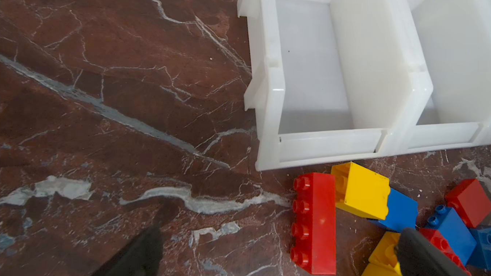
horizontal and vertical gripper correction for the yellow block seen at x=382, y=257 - Right: 4 inches and down: 4 inches
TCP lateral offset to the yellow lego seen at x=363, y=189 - Right: 3 inches
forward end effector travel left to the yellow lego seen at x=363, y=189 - 3 inches
